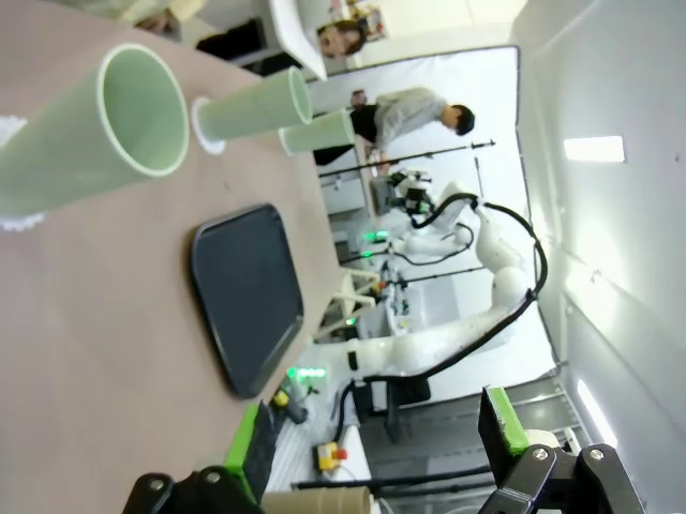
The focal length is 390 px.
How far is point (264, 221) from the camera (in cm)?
72.3
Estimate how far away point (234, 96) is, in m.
0.54
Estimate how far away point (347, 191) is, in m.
3.17
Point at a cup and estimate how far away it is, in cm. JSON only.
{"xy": [99, 150], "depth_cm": 17.4}
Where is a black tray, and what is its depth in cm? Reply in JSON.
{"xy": [241, 262], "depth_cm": 61.5}
